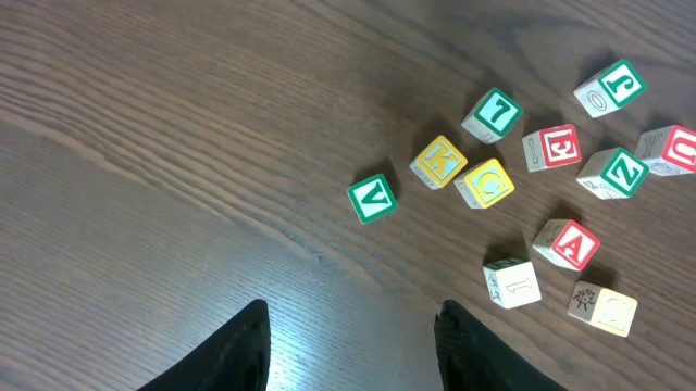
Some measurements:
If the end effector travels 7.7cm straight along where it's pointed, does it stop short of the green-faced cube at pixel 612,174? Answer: Yes.
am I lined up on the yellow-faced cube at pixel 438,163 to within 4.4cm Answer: No.
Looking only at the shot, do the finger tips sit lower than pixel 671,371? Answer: No.
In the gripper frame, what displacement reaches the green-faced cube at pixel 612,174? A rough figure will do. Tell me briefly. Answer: Go 20cm to the right, 3cm down and 18cm forward.
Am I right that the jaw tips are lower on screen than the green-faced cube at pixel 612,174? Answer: Yes.
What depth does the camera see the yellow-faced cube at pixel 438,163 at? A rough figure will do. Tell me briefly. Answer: Its depth is about 27cm.
